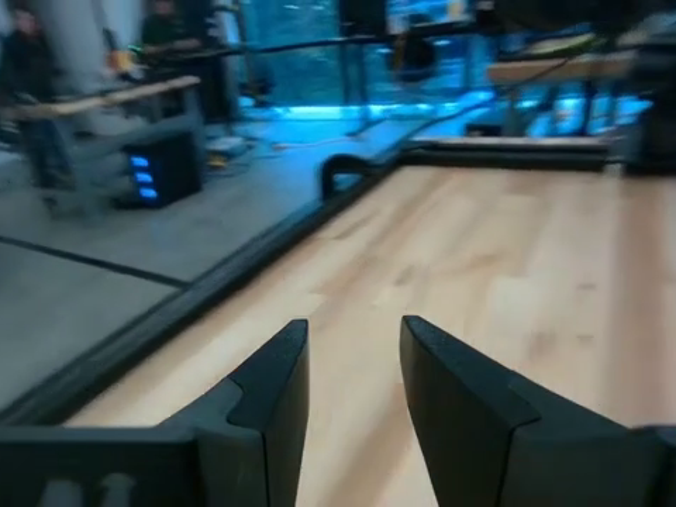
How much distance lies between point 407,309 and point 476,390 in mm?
343

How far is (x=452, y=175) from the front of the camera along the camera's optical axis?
0.72 meters

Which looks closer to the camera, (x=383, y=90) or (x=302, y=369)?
(x=302, y=369)

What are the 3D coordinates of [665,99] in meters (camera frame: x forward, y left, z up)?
(0.592, -0.408, 0.193)

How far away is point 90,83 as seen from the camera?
3.00 metres

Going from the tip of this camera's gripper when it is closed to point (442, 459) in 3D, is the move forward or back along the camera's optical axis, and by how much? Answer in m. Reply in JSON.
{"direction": "back", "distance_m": 0.029}

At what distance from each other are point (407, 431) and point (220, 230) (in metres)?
2.58

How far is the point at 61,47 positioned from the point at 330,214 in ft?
12.59

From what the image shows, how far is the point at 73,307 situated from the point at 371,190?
6.344 feet

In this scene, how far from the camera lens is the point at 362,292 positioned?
1.456 feet

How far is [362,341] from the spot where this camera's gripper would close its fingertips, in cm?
26.9

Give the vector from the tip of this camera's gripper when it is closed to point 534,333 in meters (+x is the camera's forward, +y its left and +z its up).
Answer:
(0.253, -0.149, -0.042)

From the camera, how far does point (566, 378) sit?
0.32m

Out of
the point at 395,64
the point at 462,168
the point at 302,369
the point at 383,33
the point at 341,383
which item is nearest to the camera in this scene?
the point at 302,369

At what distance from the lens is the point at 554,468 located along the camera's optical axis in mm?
50

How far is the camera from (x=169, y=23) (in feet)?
11.56

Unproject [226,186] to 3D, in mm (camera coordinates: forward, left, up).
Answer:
(3529, 880, 523)

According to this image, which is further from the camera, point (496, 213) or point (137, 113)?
point (137, 113)

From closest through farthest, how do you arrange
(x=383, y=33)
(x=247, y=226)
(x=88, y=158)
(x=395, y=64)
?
1. (x=247, y=226)
2. (x=88, y=158)
3. (x=383, y=33)
4. (x=395, y=64)

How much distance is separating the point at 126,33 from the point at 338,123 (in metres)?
2.14

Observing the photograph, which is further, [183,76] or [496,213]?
[183,76]

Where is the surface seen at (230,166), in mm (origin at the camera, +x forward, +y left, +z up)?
(4011, 962, 770)

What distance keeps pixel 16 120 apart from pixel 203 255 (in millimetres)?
1760

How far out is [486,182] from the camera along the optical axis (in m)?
0.68

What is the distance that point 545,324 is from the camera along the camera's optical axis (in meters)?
0.37

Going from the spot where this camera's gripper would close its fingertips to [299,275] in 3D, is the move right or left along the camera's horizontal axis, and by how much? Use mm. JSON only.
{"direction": "left", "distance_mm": 45}

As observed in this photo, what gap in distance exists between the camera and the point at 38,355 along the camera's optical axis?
1759mm
